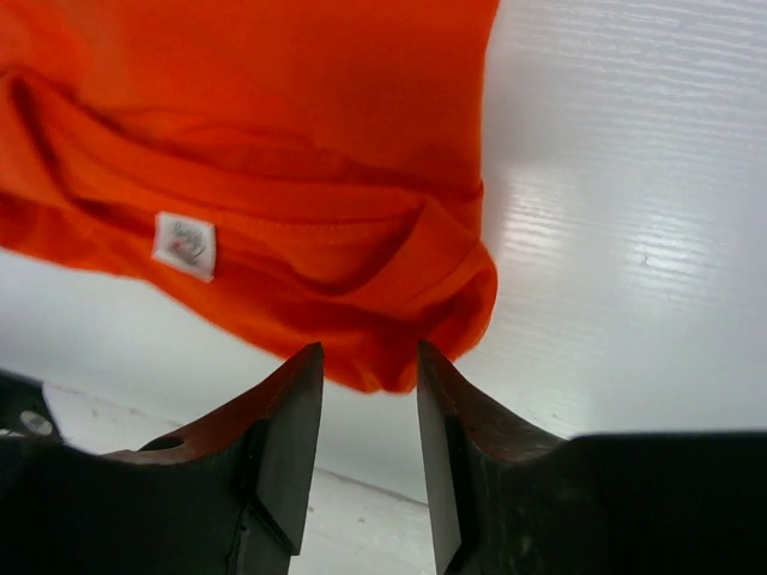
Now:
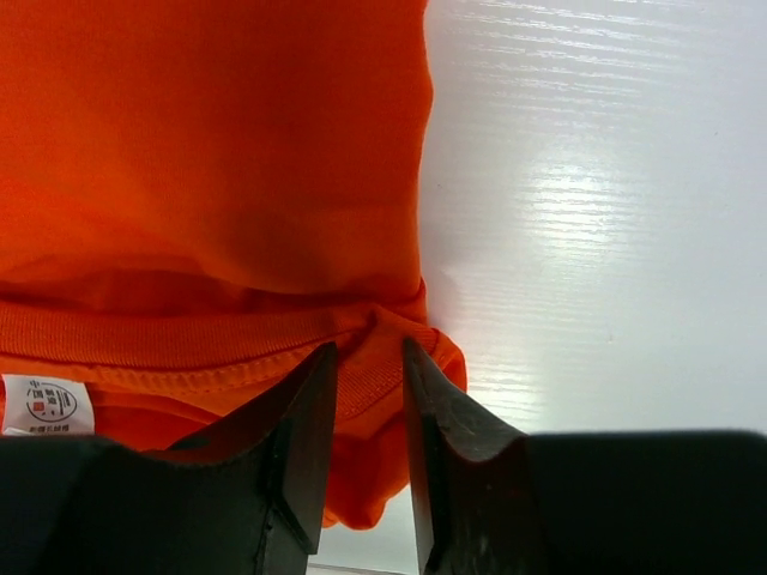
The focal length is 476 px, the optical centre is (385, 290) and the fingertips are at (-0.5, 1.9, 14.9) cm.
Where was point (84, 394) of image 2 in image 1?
[212, 237]
